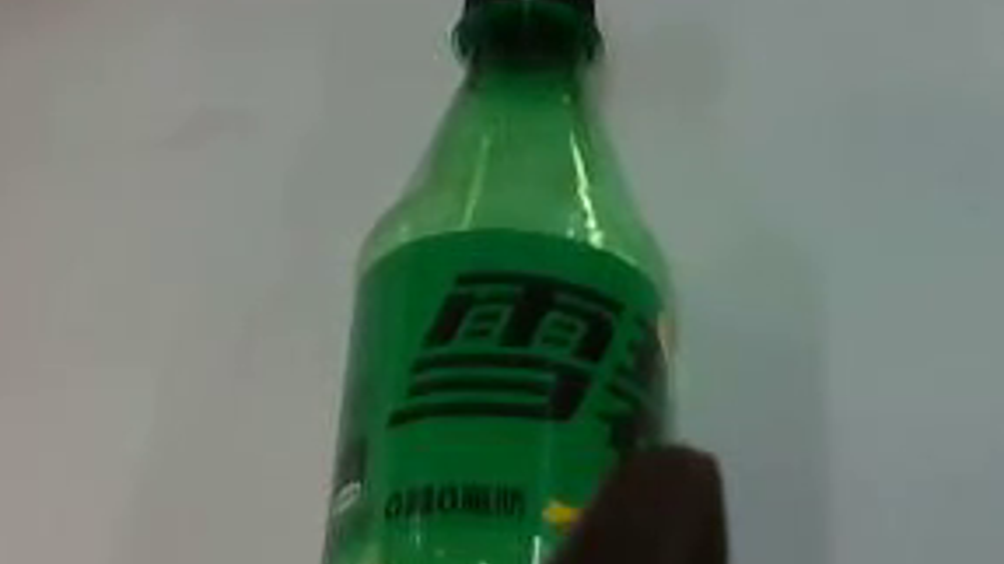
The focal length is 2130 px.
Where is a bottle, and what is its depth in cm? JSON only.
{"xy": [508, 348], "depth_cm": 37.7}
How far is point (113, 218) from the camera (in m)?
0.472
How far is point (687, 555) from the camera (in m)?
0.100
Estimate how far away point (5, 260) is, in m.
0.466
